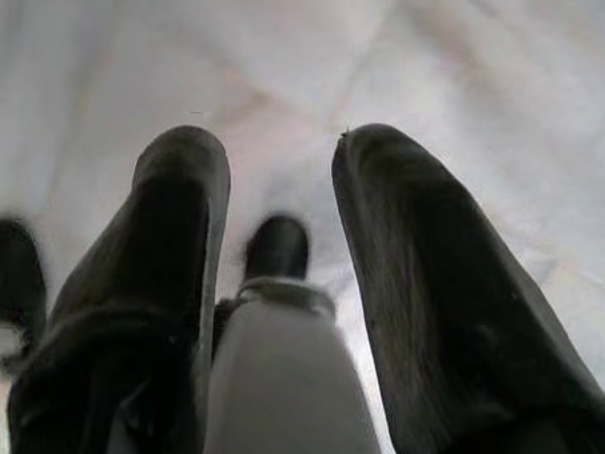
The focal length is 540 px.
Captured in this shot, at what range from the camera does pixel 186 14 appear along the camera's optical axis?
0.609m

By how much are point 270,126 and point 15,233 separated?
1.073 ft

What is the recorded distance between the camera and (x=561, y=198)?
66.0cm

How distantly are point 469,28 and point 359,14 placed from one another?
0.127 m

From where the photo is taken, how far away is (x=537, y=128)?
648 mm

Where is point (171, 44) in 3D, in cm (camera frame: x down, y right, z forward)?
(-21.2, -15.3, 61.2)

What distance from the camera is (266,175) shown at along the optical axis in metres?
0.639

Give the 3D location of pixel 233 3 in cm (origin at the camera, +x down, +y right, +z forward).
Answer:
(-25.8, -8.1, 61.0)

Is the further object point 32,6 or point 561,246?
point 561,246

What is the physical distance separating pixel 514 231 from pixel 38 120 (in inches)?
23.01

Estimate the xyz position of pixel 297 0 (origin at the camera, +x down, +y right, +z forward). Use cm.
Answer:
(-26.0, -0.7, 61.3)

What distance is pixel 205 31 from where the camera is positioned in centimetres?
61.2

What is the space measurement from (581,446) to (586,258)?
26.07 inches

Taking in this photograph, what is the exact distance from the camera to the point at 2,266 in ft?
1.878

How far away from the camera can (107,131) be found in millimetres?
623

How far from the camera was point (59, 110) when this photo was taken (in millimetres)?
617

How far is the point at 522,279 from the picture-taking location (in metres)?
0.087

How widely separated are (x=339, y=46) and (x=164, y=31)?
203 millimetres

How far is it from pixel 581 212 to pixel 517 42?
0.216 meters
